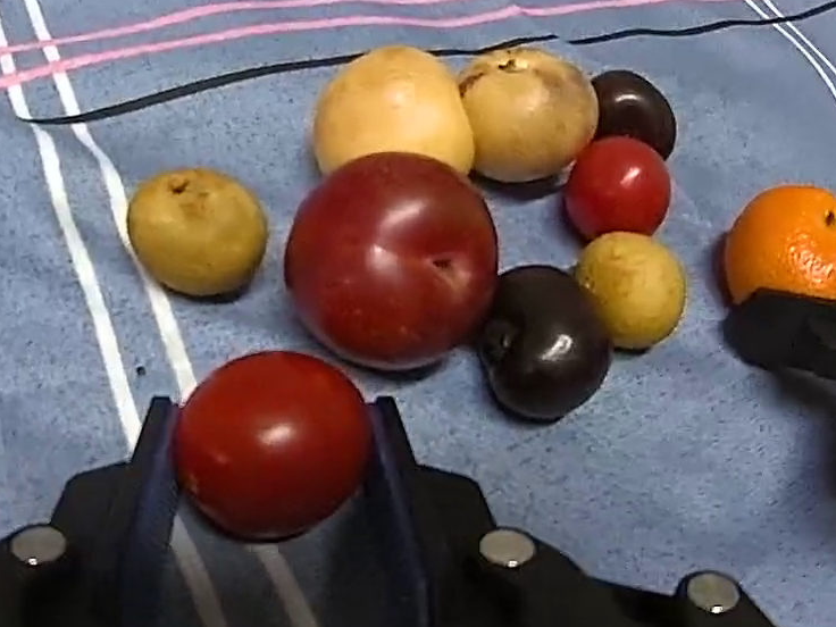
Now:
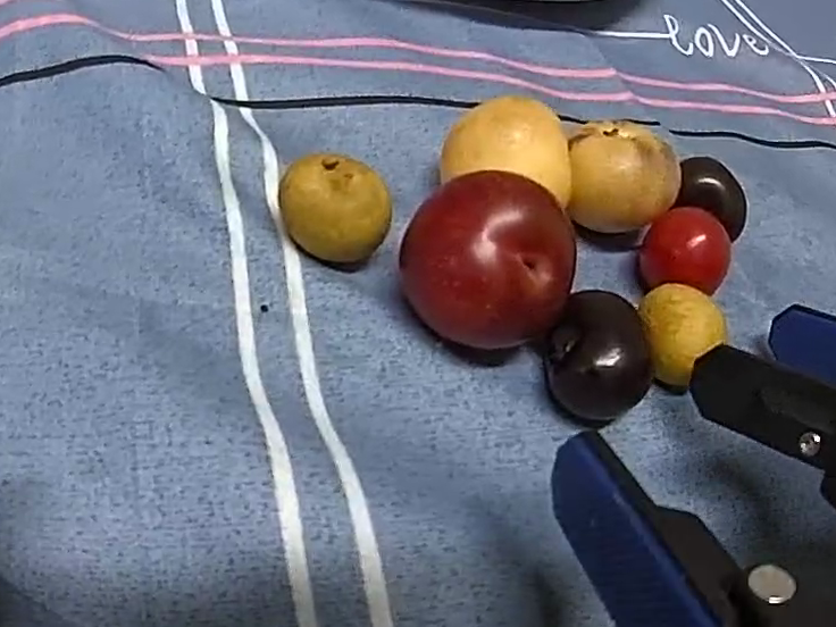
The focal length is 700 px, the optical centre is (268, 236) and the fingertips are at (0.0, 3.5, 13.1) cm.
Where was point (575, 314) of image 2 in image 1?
[507, 302]
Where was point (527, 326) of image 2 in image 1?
[453, 333]
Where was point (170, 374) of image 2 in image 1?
[47, 490]
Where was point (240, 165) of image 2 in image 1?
[80, 199]
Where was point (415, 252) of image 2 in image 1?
[302, 272]
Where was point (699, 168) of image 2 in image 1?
[613, 85]
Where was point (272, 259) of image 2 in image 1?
[137, 309]
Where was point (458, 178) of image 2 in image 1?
[338, 171]
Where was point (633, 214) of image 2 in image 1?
[551, 157]
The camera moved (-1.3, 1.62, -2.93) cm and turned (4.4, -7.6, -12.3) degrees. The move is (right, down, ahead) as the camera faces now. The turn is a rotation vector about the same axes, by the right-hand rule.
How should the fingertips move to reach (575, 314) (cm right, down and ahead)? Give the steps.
In image 1: (507, 302)
Lens distortion: large, but it mostly cancels out here
Without the rotation = (507, 302) rotated by (-4.4, 7.6, 12.3) degrees = (592, 425)
Disparity in y = 425 − 314 = 111 px
Pixels from centre = 425 − 236 = 189 px
Depth = (focal length × move down − pixels from centre × move ahead) / disparity = (700 × 1.62 − 189 × (-2.93)) / 111 = (1134 − (-553.77)) / 111 = 1687.77 / 111 = 15.2 cm
Right of the camera ≈ 7.1 cm
Down from the camera ≈ 1.8 cm
Offset = (right, down, depth) − fingertips = (7.1, 1.8, 15.2) − (0.0, 3.5, 13.1) = (7.1, -1.7, 2.1) cm
Between the fingers? no
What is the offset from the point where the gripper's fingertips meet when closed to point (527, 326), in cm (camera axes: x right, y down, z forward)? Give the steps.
In image 1: (453, 333)
Lens distortion: small
Without the rotation = (453, 333) rotated by (-4.4, 7.6, 12.3) degrees = (527, 444)
Disparity in y = 444 − 326 = 118 px
Pixels from centre = 444 − 236 = 208 px
Depth = (focal length × move down − pixels from centre × move ahead) / disparity = (700 × 1.62 − 208 × (-2.93)) / 118 = (1134 − (-609.44)) / 118 = 1743.44 / 118 = 14.8 cm
Right of the camera ≈ 5.7 cm
Down from the camera ≈ 2.0 cm
Offset = (right, down, depth) − fingertips = (5.7, 2.0, 14.8) − (0.0, 3.5, 13.1) = (5.7, -1.5, 1.7) cm
Between the fingers? no
